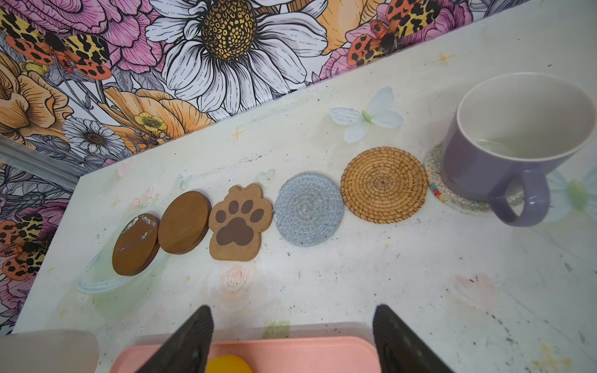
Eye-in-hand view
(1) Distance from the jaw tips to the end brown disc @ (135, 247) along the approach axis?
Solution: about 25 centimeters
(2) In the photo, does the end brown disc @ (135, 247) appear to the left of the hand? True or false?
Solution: true
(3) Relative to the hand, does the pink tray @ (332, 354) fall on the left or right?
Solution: right
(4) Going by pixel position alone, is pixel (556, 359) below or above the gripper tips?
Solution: below
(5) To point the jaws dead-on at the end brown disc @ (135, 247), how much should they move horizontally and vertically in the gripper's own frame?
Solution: left: 29 centimeters and down: 17 centimeters
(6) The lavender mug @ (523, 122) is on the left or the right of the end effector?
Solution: right
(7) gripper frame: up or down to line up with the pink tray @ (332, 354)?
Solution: down
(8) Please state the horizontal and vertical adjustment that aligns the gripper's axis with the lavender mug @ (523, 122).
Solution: right: 23 centimeters and up: 6 centimeters
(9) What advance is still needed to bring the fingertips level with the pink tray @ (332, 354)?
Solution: about 7 centimeters
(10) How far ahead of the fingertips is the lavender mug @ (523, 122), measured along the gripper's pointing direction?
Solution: about 15 centimeters
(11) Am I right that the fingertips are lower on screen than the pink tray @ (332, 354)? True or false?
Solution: false
